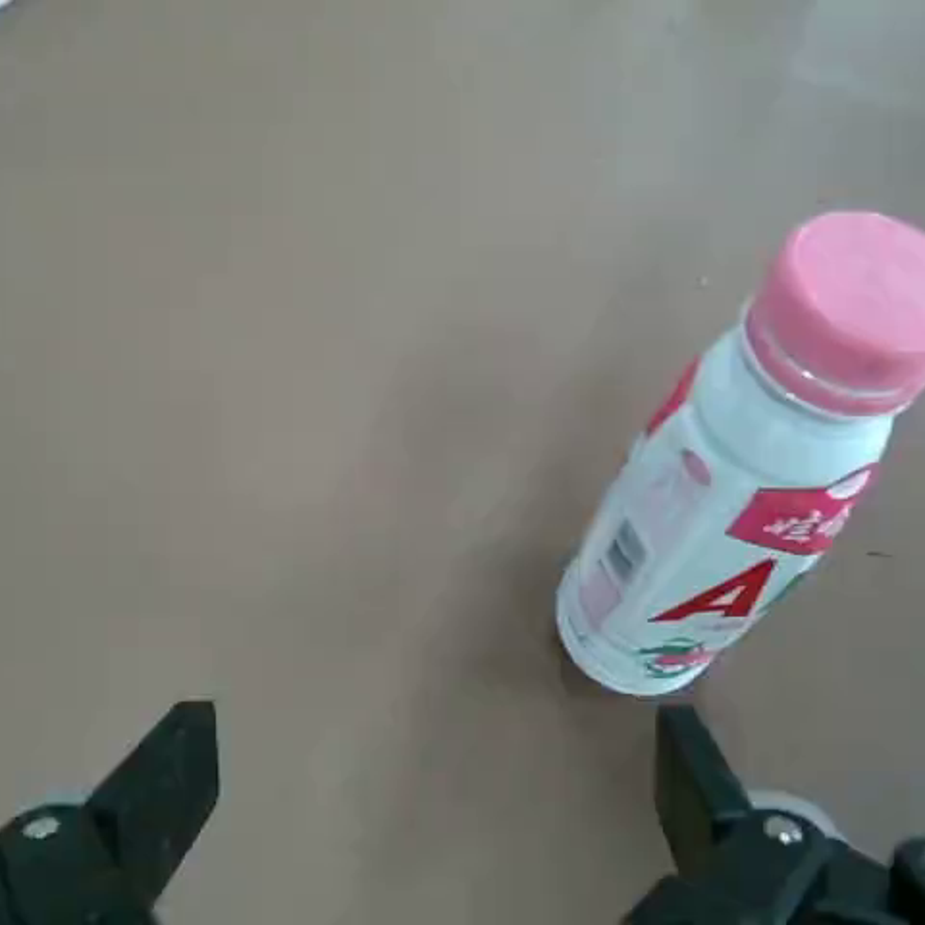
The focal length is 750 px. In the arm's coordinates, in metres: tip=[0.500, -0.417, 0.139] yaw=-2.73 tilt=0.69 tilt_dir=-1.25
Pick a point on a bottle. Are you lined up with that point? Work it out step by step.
Bottle: pixel (744, 473)
Spot straight below the gripper: (435, 810)
Error right in the picture ~ 0.068 m
Error up in the picture ~ 0.053 m
Picture right, in the arm's axes = (cos(yaw), sin(yaw)) = (cos(-2.73), sin(-2.73)) = (-0.916, -0.400)
Picture up, in the arm's axes = (-sin(yaw), cos(yaw)) = (0.400, -0.916)
Move = error right * picture right + error up * picture up = 0.068 * (-0.916, -0.400) + 0.053 * (0.400, -0.916) = (-0.041, -0.076) m
New position = tip + move = (0.500, -0.417) + (-0.041, -0.076) = (0.459, -0.493) m
Distance to move = sqrt((-0.041)**2 + (-0.076)**2) = 0.086 m
Lined up (within 0.02 m)? 0.086 >= 0.02, so no
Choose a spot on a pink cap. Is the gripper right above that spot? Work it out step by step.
Pink cap: pixel (860, 313)
Spot straight below the gripper: (435, 810)
Error right in the picture ~ 0.076 m
Error up in the picture ~ 0.063 m
Picture right, in the arm's axes = (cos(yaw), sin(yaw)) = (cos(-2.73), sin(-2.73)) = (-0.916, -0.400)
Picture up, in the arm's axes = (-sin(yaw), cos(yaw)) = (0.400, -0.916)
Move = error right * picture right + error up * picture up = 0.076 * (-0.916, -0.400) + 0.063 * (0.400, -0.916) = (-0.044, -0.088) m
New position = tip + move = (0.500, -0.417) + (-0.044, -0.088) = (0.456, -0.505) m
Distance to move = sqrt((-0.044)**2 + (-0.088)**2) = 0.098 m
Lined up (within 0.02 m)? 0.098 >= 0.02, so no
